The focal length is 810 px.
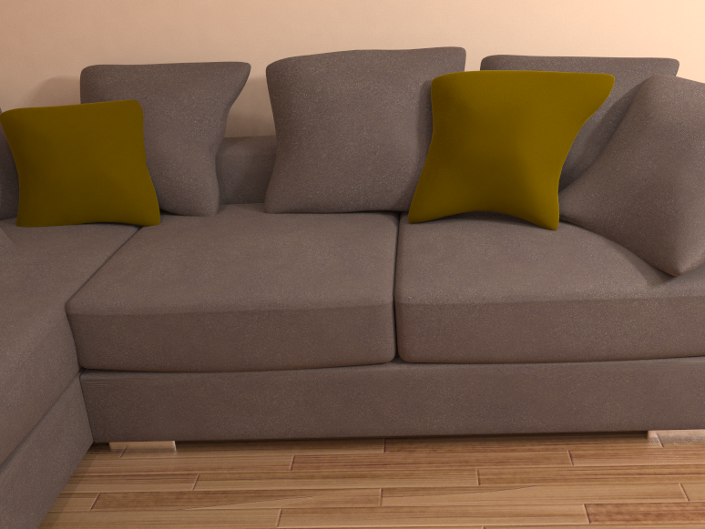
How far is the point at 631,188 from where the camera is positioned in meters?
2.48

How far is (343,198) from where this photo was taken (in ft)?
9.80

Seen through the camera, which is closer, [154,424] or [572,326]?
[572,326]

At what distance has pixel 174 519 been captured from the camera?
2324 mm

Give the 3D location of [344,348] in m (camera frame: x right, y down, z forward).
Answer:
(-0.02, 0.25, 2.42)

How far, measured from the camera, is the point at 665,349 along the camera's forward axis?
2.34m

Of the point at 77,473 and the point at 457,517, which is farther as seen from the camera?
the point at 77,473

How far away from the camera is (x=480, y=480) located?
2.38m

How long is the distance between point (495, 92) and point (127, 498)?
1764 millimetres

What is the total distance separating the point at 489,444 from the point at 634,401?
462mm

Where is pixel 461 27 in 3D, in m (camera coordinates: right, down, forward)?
(0.46, -1.01, 3.44)

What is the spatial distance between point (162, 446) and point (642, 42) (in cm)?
252

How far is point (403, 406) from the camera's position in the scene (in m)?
2.49

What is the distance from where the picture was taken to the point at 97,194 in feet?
9.98

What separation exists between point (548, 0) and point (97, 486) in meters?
2.56

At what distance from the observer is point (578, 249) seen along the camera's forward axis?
248 cm

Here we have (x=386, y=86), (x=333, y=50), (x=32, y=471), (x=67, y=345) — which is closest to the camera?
(x=32, y=471)

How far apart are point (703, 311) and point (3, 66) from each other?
10.1ft

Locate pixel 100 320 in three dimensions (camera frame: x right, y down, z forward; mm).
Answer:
(-758, 167, 2444)

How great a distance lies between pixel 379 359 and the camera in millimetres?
2431

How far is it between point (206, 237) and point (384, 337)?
809mm

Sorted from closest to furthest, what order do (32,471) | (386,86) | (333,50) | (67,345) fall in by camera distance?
(32,471), (67,345), (386,86), (333,50)

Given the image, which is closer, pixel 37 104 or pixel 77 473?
pixel 77 473
